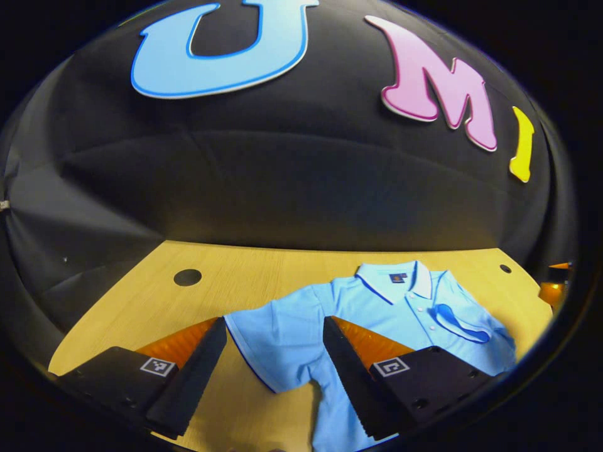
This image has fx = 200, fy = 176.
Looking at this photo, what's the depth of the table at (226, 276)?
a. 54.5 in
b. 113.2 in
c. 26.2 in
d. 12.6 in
d
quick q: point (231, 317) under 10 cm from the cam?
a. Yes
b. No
b
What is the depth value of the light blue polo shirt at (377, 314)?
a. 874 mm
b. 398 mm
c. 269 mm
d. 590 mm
c
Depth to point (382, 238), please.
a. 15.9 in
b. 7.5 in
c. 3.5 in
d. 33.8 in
a
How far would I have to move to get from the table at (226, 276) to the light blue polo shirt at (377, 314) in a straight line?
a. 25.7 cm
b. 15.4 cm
a
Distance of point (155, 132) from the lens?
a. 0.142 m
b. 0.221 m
b
